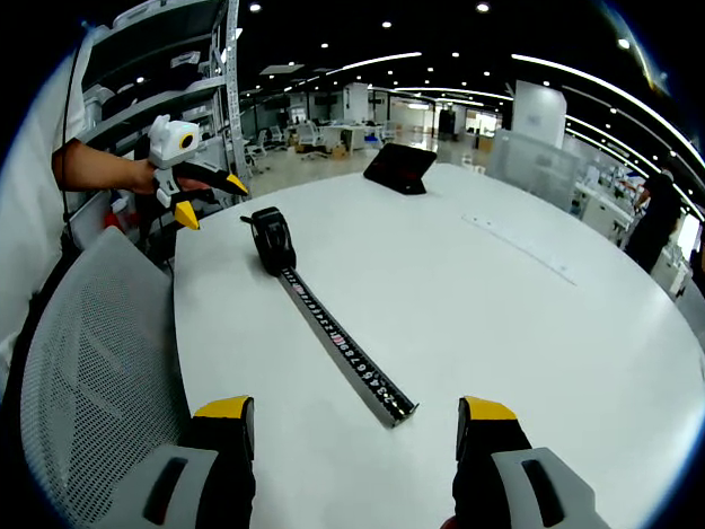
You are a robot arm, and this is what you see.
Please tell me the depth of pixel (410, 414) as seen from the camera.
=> It's 0.164 m away.
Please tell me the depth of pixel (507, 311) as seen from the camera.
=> It's 0.264 m away.
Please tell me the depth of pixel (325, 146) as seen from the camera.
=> It's 3.915 m away.
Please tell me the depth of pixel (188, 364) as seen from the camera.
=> It's 0.201 m away.
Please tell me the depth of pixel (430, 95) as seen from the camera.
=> It's 4.659 m away.
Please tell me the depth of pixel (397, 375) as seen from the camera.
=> It's 0.205 m away.
